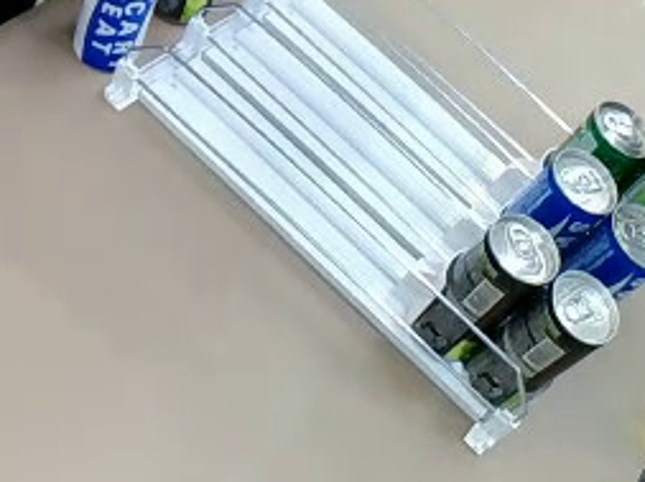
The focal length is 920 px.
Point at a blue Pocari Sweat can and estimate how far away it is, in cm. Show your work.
Location: (572, 195)
Edges: (538, 176), (601, 223)
Apparent size = sqrt((601 - 538)^2 + (223 - 176)^2) = 79 px
Actual size ≈ 5.3 cm
Distance from the camera = focal length * actual size / apparent size = 920 * 5.3 / 79 = 61.7 cm
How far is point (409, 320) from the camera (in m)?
0.662
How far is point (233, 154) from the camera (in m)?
0.671
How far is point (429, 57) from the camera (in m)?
0.812
